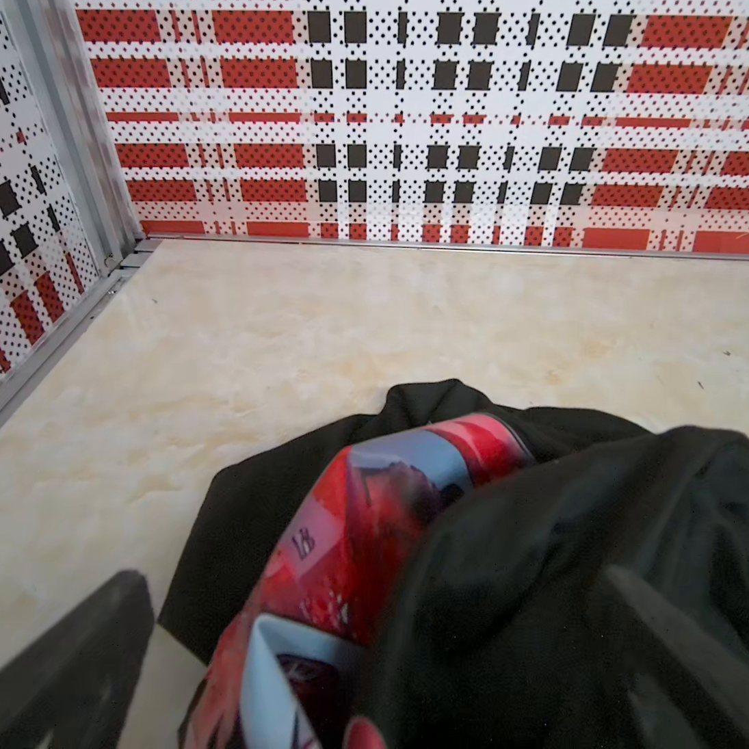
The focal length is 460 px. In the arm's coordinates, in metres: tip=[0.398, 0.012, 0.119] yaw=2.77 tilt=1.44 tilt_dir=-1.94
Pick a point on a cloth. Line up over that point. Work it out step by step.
Cloth: at (481, 670)
Where the gripper would land: (368, 628)
Offset right in the picture ≈ 0.027 m
Offset up in the picture ≈ -0.002 m
Picture right, in the arm's axes = (cos(yaw), sin(yaw)) = (cos(2.77), sin(2.77)) = (-0.932, 0.363)
Picture up, in the arm's axes = (-sin(yaw), cos(yaw)) = (-0.363, -0.932)
Move = offset right × picture right + offset up × picture up = 0.027 × (-0.932, 0.363) + (-0.002) × (-0.363, -0.932) = (-0.024, 0.012) m
Target = tip + move = (0.398, 0.012) + (-0.024, 0.012) = (0.374, 0.024) m
Distance to move = √((-0.024)² + 0.012²) = 0.027 m
Lined up already (within 0.02 m)? 0.027 ≥ 0.02, so no
